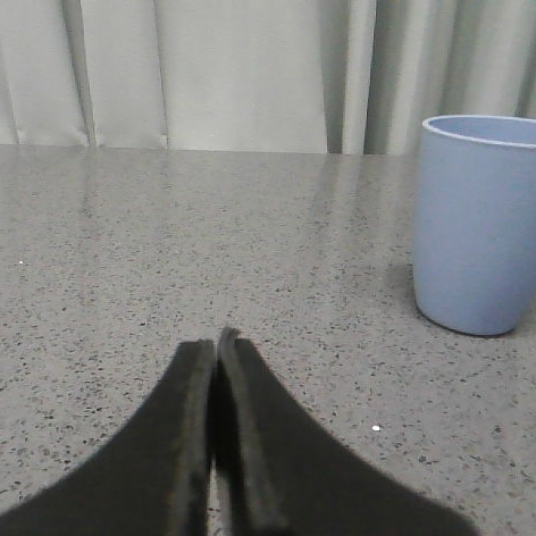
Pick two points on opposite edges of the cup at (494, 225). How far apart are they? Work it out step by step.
True size: about 11.9 cm
Edges: (486, 334), (502, 117)
Size in pixels = sqrt((502 - 486)^2 + (334 - 117)^2) = 218 px
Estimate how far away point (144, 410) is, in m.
0.087
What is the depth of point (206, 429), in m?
0.090
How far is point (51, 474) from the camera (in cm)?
20.4
